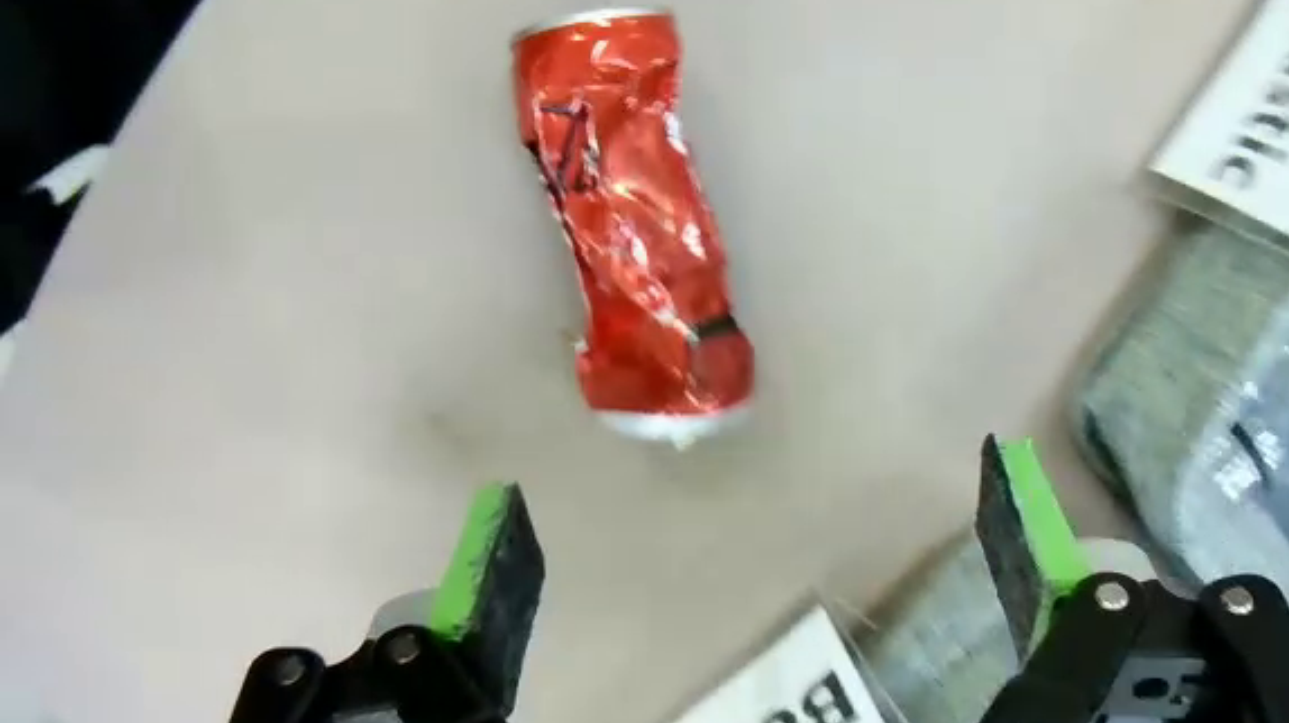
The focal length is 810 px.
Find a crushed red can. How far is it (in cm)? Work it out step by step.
Location: (632, 230)
Opposite edges: (582, 13), (684, 444)
Span in pixels = sqrt((684 - 582)^2 + (444 - 13)^2) = 443 px
Real span: about 12.6 cm
Distance = focal length * real span / span in pixels = 810 * 12.6 / 443 = 23.0 cm
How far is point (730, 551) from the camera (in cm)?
28.7
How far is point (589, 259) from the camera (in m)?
0.233
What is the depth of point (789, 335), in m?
0.278
